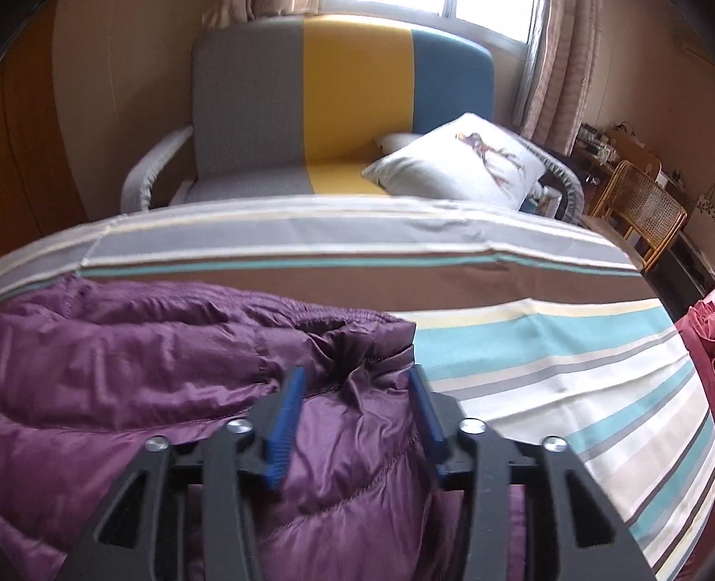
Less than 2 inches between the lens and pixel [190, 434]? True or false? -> false
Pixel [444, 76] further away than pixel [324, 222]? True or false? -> true
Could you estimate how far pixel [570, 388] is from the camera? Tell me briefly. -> It's about 6.4 inches away.
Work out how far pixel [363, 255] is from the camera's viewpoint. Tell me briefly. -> Its depth is about 9.6 inches.
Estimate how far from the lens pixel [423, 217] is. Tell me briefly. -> The camera is 11.4 inches from pixel [423, 217].
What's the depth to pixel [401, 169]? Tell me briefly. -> About 22.3 inches from the camera.
